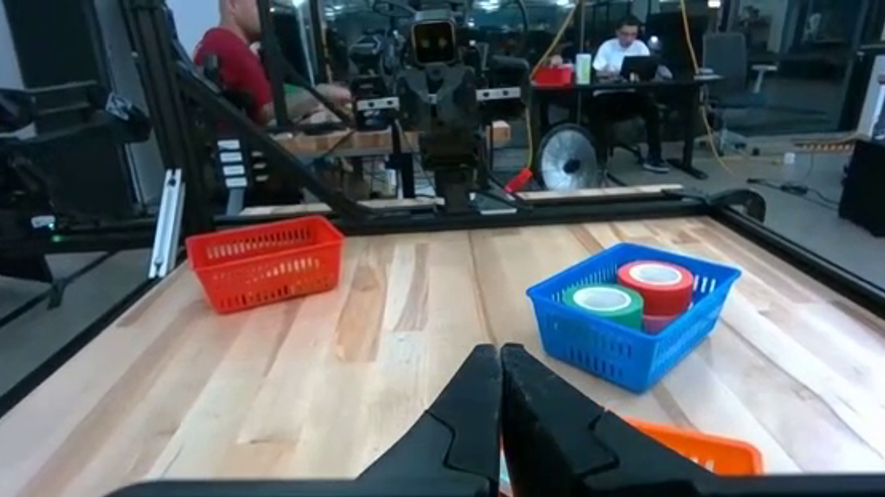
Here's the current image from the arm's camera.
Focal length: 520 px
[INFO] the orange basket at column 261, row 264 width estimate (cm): 13.9
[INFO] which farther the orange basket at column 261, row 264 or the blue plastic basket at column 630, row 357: orange basket
